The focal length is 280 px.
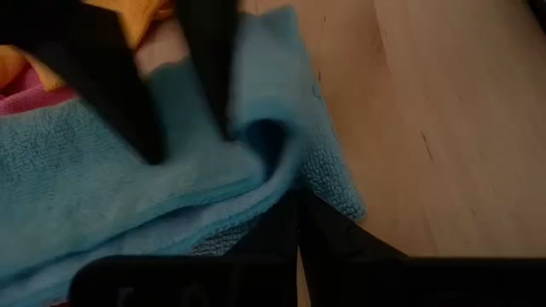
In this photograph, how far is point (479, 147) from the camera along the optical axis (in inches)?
3.99

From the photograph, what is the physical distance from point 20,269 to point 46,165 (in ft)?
0.17

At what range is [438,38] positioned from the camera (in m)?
0.12

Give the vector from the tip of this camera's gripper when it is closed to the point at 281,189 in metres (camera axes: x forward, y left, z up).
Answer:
(0.002, 0.007, 0.005)

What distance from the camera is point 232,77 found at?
113 millimetres

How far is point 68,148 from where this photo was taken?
142 millimetres

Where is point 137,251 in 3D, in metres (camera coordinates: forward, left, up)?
(0.119, 0.060, -0.041)

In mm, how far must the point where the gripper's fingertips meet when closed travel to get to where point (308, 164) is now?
16

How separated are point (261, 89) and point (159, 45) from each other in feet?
0.33

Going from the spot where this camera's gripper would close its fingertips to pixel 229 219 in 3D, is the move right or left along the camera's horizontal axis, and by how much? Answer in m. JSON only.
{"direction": "left", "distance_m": 0.029}

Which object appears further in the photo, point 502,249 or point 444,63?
point 444,63

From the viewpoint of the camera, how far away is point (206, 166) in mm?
123

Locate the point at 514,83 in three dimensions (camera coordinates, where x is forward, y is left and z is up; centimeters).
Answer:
(10.6, -9.3, 2.8)

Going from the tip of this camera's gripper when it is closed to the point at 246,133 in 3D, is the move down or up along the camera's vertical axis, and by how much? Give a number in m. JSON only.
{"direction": "up", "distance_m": 0.029}

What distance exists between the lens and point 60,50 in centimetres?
9.9

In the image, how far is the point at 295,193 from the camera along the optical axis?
10.0 centimetres

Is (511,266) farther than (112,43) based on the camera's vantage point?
No

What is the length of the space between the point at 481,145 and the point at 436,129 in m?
0.02

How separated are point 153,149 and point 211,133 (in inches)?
1.05

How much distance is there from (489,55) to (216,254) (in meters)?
0.14

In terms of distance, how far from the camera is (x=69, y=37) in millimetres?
104

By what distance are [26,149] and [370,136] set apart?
6.75 inches

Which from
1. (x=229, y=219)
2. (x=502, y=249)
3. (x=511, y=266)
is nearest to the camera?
(x=511, y=266)

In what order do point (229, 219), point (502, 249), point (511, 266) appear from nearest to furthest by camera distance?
point (511, 266), point (502, 249), point (229, 219)

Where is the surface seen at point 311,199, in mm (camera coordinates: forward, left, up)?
(93, -12, -15)

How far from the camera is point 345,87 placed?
0.415 feet

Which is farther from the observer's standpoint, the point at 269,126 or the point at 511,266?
the point at 269,126
